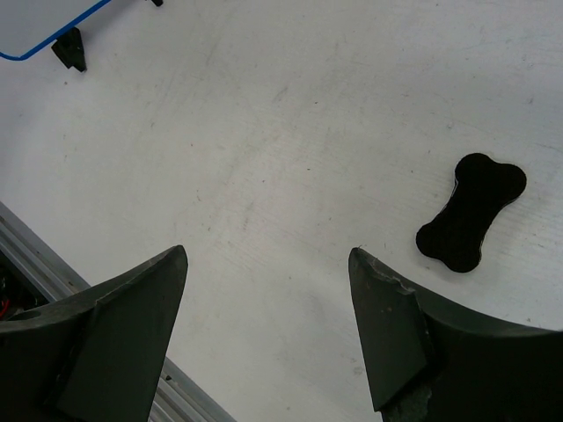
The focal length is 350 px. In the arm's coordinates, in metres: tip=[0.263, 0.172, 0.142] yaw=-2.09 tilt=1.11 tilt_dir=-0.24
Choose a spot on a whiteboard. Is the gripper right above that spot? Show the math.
Whiteboard: at (44, 22)
Going straight down, the gripper lands at: (354, 262)
Gap right in the picture ~ -0.346 m
Gap up in the picture ~ 0.279 m
Picture right, in the arm's axes = (cos(yaw), sin(yaw)) = (cos(-2.09), sin(-2.09)) = (-0.496, -0.868)
Picture up, in the arm's axes = (-sin(yaw), cos(yaw)) = (0.868, -0.496)
Move = gap right * picture right + gap up * picture up = -0.346 * (-0.496, -0.868) + 0.279 * (0.868, -0.496) = (0.414, 0.162) m
New position = tip + move = (0.263, 0.172) + (0.414, 0.162) = (0.677, 0.334) m
Distance to move = sqrt(0.414**2 + 0.162**2) = 0.445 m
Lined up (within 0.02 m)? 0.445 >= 0.02, so no
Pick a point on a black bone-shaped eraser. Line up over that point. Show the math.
Black bone-shaped eraser: at (471, 213)
Going straight down, the gripper lands at: (354, 262)
Gap right in the picture ~ 0.080 m
Gap up in the picture ~ 0.030 m
Picture right, in the arm's axes = (cos(yaw), sin(yaw)) = (cos(-2.09), sin(-2.09)) = (-0.496, -0.868)
Picture up, in the arm's axes = (-sin(yaw), cos(yaw)) = (0.868, -0.496)
Move = gap right * picture right + gap up * picture up = 0.080 * (-0.496, -0.868) + 0.030 * (0.868, -0.496) = (-0.014, -0.084) m
New position = tip + move = (0.263, 0.172) + (-0.014, -0.084) = (0.249, 0.088) m
Distance to move = sqrt((-0.014)**2 + (-0.084)**2) = 0.085 m
Lined up before the move (within 0.02 m)? 0.085 >= 0.02, so no
